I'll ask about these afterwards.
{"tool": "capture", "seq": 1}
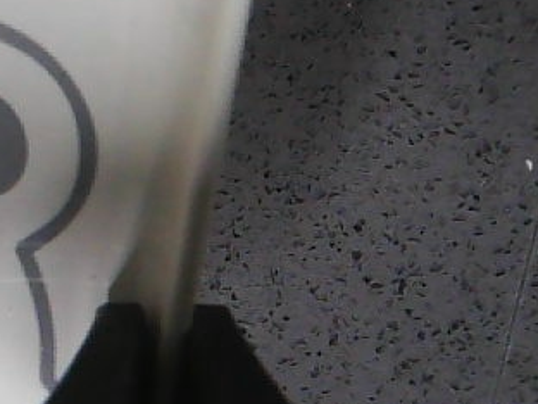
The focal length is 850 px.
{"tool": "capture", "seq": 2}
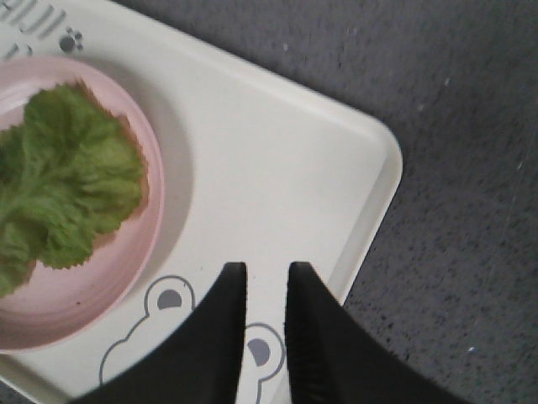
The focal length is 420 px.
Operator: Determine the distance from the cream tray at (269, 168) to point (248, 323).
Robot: Around 0.108m.
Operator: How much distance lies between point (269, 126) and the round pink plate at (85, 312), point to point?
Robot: Around 0.180m.
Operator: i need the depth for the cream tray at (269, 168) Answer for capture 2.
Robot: Around 0.299m.
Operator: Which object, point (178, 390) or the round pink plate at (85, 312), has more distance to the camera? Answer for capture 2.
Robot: The round pink plate at (85, 312).
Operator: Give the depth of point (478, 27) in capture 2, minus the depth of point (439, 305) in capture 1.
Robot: 0.046m.
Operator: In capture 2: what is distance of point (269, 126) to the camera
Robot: Around 0.304m.
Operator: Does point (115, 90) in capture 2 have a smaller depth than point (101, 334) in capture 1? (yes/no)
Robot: No.
